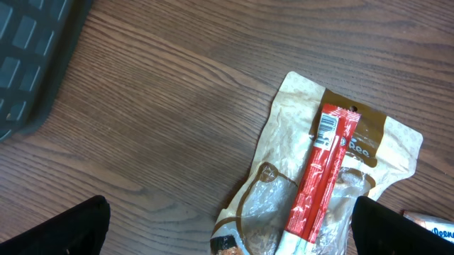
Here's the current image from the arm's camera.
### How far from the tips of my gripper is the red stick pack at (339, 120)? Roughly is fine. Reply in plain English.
Something like 16 centimetres.

